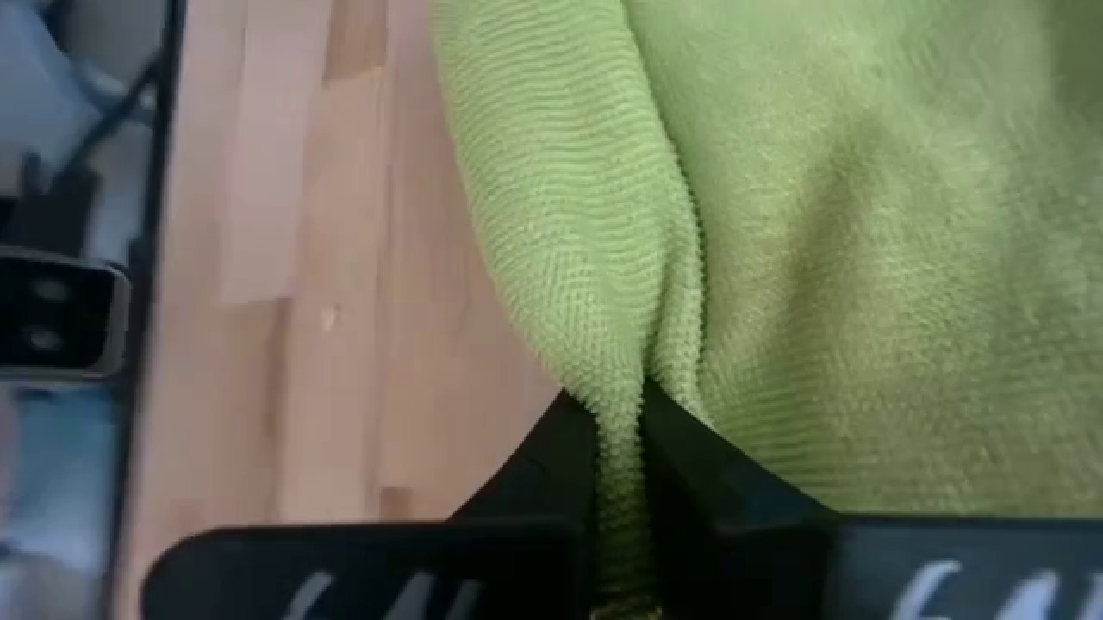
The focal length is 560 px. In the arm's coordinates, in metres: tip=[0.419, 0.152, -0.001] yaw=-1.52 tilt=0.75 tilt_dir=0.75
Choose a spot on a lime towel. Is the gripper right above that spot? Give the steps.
Lime towel: at (647, 352)
Going straight down, the gripper lands at: (625, 407)
Gap right in the picture ≈ 0.008 m
Gap up in the picture ≈ 0.011 m
Picture right, in the arm's axes = (cos(yaw), sin(yaw)) = (cos(-1.52), sin(-1.52)) = (0.051, -0.999)
Picture up, in the arm's axes = (-sin(yaw), cos(yaw)) = (0.999, 0.051)
Move = gap right * picture right + gap up * picture up = 0.008 * (0.051, -0.999) + 0.011 * (0.999, 0.051) = (0.011, -0.007) m
Goal = tip + move = (0.419, 0.152) + (0.011, -0.007) = (0.430, 0.145) m
Distance to move = sqrt(0.011^2 + (-0.007)^2) = 0.013 m
Lined up (within 0.02 m)? 0.013 < 0.02, so yes
